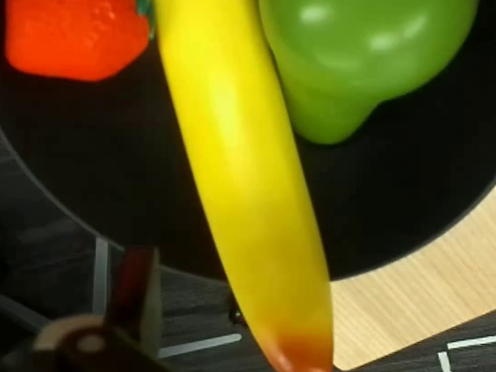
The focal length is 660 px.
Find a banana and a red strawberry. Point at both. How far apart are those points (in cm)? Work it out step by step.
Banana: at (233, 125), depth ≈ 21.6 cm
Red strawberry: at (61, 17), depth ≈ 19.2 cm
Difference in the image plane ≈ 5.7 cm
Depth difference = 21.6 − 19.2 = 2.4 cm
Straight-line distance = √(difference in the image plane² + depth difference²) = √(5.7² + 2.4²) = 6.2 cm
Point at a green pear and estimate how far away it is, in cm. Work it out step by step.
Pixel: (369, 8)
Opposite edges: (265, 36), (467, 36)
Apparent size = 467 − 265 = 202 px
Real size ≈ 5.9 cm
Distance = focal length × real size / apparent size = 660 × 5.9 / 202 = 19.3 cm
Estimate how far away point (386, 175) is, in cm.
24.1
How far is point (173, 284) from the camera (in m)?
1.548
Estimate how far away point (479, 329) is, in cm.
159.7
